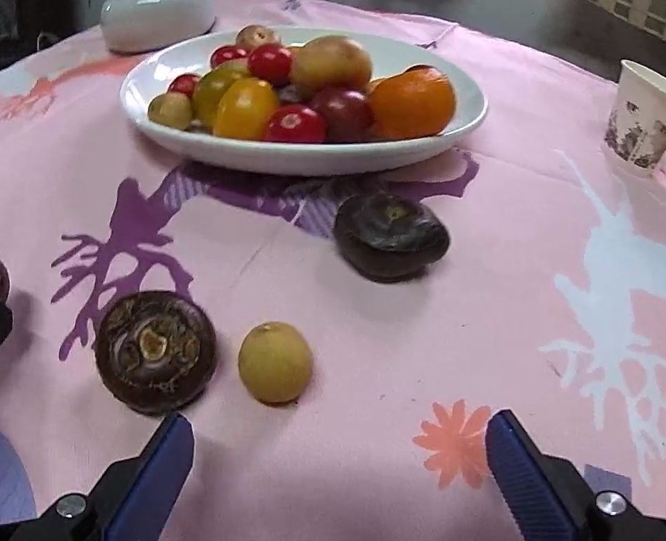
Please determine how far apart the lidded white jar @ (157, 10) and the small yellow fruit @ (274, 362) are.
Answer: About 422 millimetres.
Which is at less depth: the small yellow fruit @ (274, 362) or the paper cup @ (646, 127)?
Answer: The small yellow fruit.
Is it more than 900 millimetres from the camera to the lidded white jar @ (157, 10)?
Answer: No.
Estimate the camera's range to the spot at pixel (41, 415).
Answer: About 125 millimetres.
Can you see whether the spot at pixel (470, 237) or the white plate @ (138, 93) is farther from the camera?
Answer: The white plate @ (138, 93).
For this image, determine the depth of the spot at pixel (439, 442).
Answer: About 132 millimetres.
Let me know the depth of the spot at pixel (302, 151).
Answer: About 189 millimetres.
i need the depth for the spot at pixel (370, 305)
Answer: About 172 millimetres.
